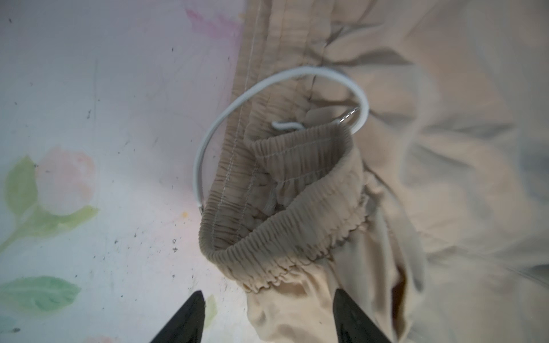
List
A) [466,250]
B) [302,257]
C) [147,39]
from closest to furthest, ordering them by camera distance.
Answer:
1. [302,257]
2. [147,39]
3. [466,250]

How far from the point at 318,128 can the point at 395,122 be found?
67 millimetres

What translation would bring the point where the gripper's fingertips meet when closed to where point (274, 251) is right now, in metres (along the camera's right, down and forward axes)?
(0.005, -0.015, 0.017)

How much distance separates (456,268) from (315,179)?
172 mm

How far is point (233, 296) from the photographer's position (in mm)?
160

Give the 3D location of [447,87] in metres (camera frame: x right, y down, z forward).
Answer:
(0.147, -0.076, 0.157)

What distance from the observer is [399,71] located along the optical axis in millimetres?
146

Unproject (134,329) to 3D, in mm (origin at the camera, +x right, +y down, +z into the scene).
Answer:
(-105, 105, 151)

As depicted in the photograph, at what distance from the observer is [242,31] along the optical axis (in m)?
0.15

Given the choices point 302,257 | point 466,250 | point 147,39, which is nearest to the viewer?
point 302,257

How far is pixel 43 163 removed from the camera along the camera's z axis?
0.14 m

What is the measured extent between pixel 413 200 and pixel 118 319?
0.25 metres

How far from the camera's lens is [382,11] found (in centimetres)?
14.7

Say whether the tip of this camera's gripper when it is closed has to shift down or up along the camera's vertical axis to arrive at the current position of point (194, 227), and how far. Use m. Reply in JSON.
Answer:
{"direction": "up", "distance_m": 0.020}

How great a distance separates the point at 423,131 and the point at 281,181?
125 mm

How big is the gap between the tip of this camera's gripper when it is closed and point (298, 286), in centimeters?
3.2

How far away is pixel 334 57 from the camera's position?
0.472 feet

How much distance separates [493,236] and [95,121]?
0.34 metres

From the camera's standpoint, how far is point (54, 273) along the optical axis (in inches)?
5.54

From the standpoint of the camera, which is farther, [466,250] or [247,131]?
[466,250]

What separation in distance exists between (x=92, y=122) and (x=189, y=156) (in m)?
0.07

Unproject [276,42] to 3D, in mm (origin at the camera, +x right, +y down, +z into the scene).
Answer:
(7, -101, 143)

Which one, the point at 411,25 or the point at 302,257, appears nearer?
the point at 302,257

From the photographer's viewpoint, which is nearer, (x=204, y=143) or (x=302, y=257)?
(x=302, y=257)

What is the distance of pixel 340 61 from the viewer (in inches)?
5.71

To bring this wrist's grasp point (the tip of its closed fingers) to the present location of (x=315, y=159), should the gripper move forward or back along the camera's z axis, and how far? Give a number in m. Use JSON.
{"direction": "forward", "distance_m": 0.039}

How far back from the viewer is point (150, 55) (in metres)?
0.14
